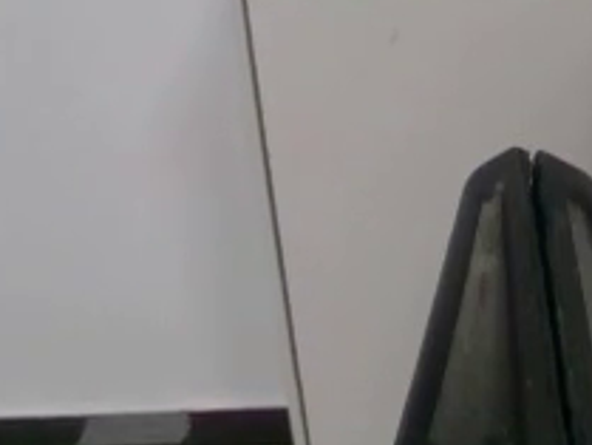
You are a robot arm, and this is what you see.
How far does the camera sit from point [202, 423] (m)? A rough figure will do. 1.10 metres
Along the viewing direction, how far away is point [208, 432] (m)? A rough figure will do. 1.11 metres
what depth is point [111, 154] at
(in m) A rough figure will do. 0.88 metres
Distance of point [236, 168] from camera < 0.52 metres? no
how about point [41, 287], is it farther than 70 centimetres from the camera yes
